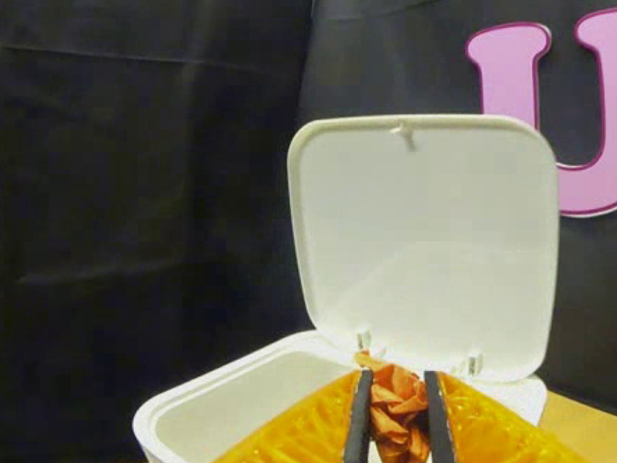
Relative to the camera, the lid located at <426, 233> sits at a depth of 0.273 m.
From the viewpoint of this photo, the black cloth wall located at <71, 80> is 0.726 m away.
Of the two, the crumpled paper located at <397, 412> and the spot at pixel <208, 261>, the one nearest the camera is the crumpled paper located at <397, 412>.
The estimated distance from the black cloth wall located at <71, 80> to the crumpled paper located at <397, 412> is 0.845 m.
